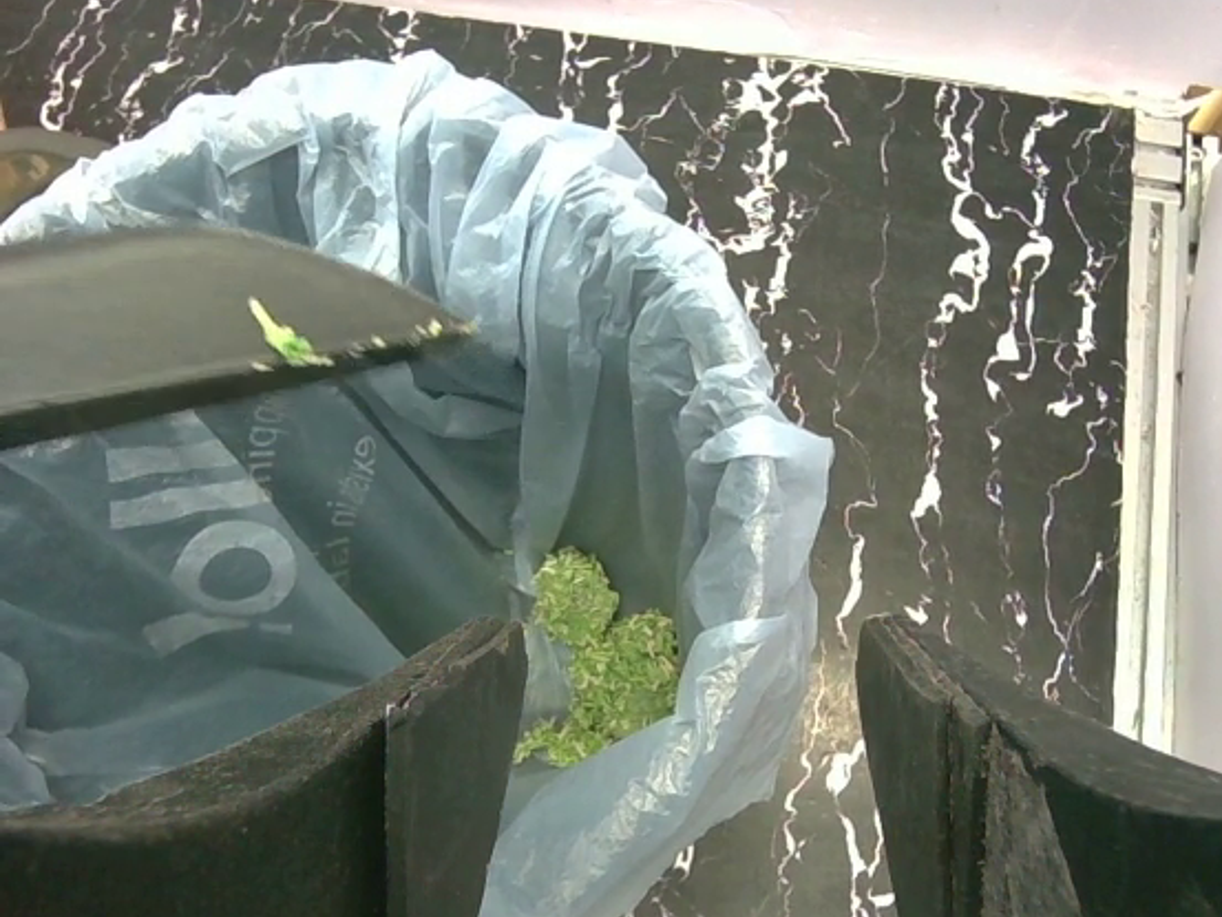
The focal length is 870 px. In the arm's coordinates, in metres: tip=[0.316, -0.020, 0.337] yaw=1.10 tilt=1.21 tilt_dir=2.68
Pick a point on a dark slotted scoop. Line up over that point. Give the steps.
Dark slotted scoop: pixel (129, 323)
Going straight down, the gripper lands at: (677, 665)
Offset right in the picture ≈ -0.088 m
Offset up in the picture ≈ 0.045 m
Picture right, in the arm's axes = (cos(yaw), sin(yaw)) = (cos(1.10), sin(1.10)) = (0.454, 0.891)
Picture up, in the arm's axes = (-sin(yaw), cos(yaw)) = (-0.891, 0.454)
Move = offset right × picture right + offset up × picture up = -0.088 × (0.454, 0.891) + 0.045 × (-0.891, 0.454) = (-0.080, -0.058) m
Target = tip + move = (0.316, -0.020) + (-0.080, -0.058) = (0.236, -0.078) m
Length of the move = √((-0.080)² + (-0.058)²) = 0.099 m
Lined up before the move (within 0.02 m)? 0.099 ≥ 0.02, so no
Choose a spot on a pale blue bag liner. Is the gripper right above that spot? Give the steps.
Pale blue bag liner: pixel (606, 343)
Going straight down, the gripper lands at: (677, 665)
Offset right in the picture ≈ -0.024 m
Offset up in the picture ≈ 0.105 m
Picture right, in the arm's axes = (cos(yaw), sin(yaw)) = (cos(1.10), sin(1.10)) = (0.454, 0.891)
Picture up, in the arm's axes = (-sin(yaw), cos(yaw)) = (-0.891, 0.454)
Move = offset right × picture right + offset up × picture up = -0.024 × (0.454, 0.891) + 0.105 × (-0.891, 0.454) = (-0.104, 0.026) m
Target = tip + move = (0.316, -0.020) + (-0.104, 0.026) = (0.212, 0.006) m
Length of the move = √((-0.104)² + 0.026²) = 0.107 m
Lined up (within 0.02 m)? 0.107 ≥ 0.02, so no
